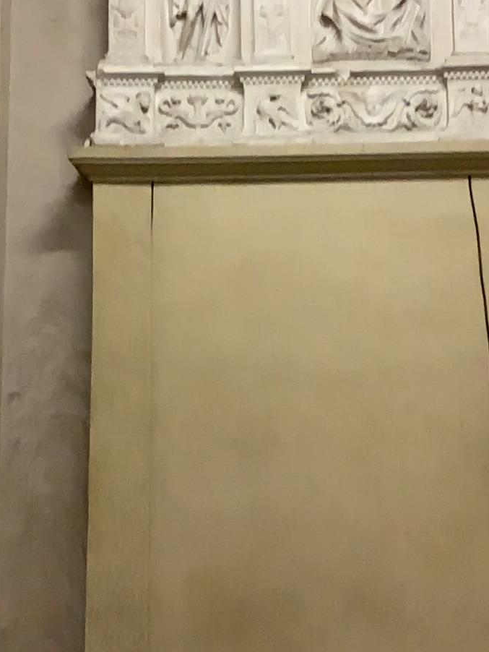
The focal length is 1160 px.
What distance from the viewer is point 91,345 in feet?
14.2

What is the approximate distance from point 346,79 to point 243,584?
6.25ft

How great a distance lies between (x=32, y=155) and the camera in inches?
180

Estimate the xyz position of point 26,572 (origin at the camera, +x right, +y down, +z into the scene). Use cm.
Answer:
(-82, 92, 444)

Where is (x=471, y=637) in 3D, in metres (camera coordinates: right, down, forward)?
(0.79, 1.08, 4.11)

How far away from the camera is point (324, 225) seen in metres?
4.29

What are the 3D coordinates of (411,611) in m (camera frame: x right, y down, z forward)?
(0.59, 1.00, 4.13)

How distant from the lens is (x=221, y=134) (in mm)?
4335

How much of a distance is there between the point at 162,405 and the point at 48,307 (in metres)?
0.67

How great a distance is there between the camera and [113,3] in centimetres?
443

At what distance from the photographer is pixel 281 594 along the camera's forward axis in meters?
4.16

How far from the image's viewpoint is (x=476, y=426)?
4.19m

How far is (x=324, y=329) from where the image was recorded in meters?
4.25

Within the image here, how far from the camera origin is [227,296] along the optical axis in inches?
168
